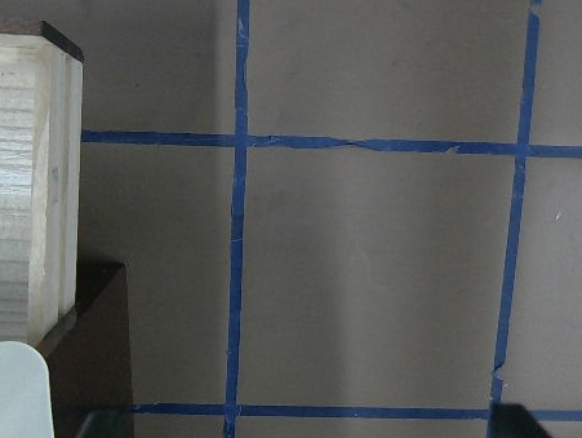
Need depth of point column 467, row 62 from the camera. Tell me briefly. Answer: Point column 467, row 62 is at a depth of 19.7 in.
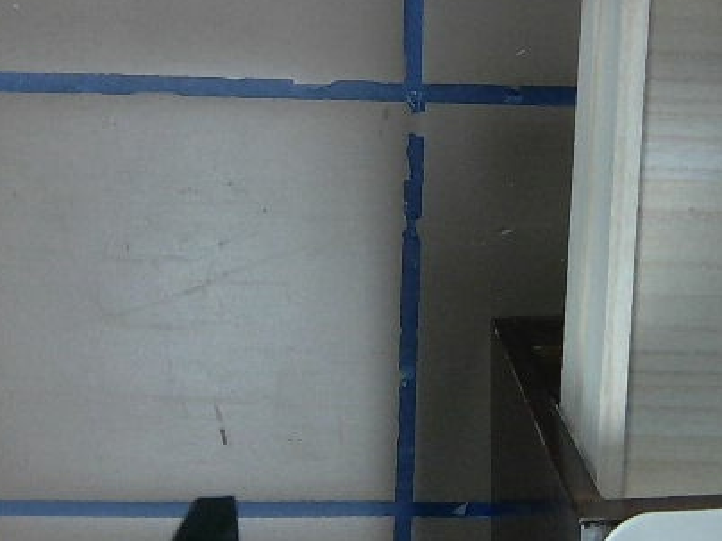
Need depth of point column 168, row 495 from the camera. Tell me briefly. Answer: Point column 168, row 495 is at a depth of 19.2 in.
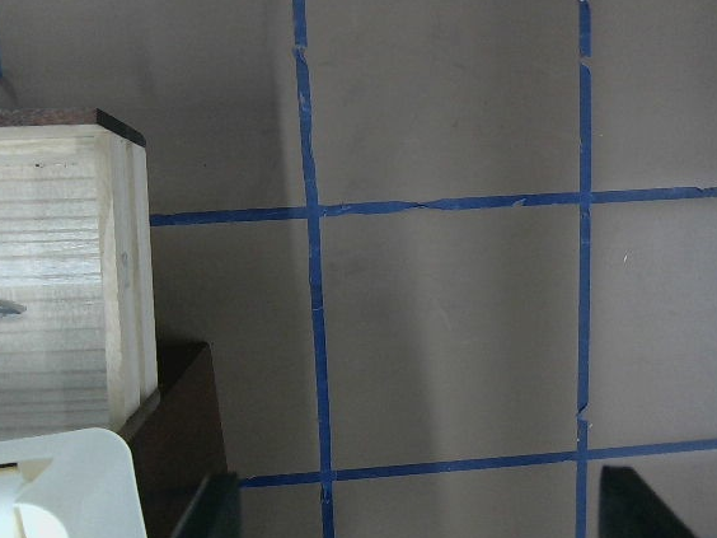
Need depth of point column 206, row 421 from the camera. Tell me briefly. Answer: Point column 206, row 421 is at a depth of 18.6 in.
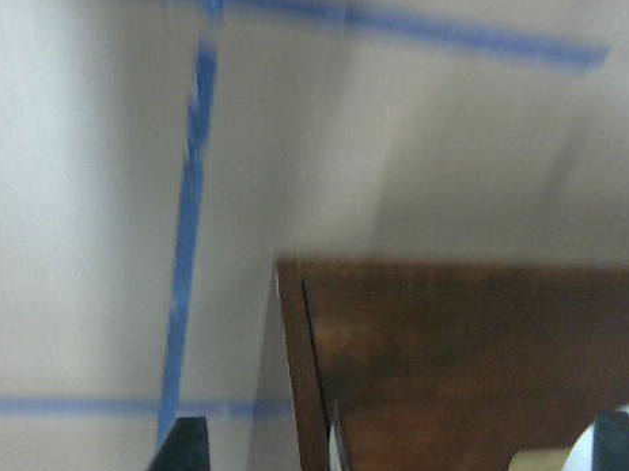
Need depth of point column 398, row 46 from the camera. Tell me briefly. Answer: Point column 398, row 46 is at a depth of 10.9 in.
